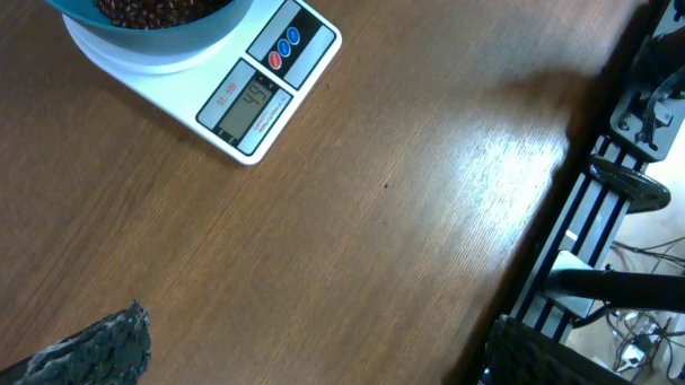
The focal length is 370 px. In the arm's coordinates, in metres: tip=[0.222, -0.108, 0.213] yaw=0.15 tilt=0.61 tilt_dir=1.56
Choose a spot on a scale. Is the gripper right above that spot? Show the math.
Scale: at (231, 88)
Spot straight below the gripper: (293, 279)
Offset right in the picture ≈ -0.057 m
Offset up in the picture ≈ 0.160 m
Picture right, in the arm's axes = (cos(yaw), sin(yaw)) = (cos(0.15), sin(0.15)) = (0.989, 0.149)
Picture up, in the arm's axes = (-sin(yaw), cos(yaw)) = (-0.149, 0.989)
Move = offset right · picture right + offset up · picture up = -0.057 · (0.989, 0.149) + 0.160 · (-0.149, 0.989) = (-0.080, 0.150) m
Goal = tip + move = (0.222, -0.108) + (-0.080, 0.150) = (0.142, 0.042) m
Distance to move = √((-0.080)² + 0.150²) = 0.170 m
Lined up (within 0.02 m)? 0.170 ≥ 0.02, so no
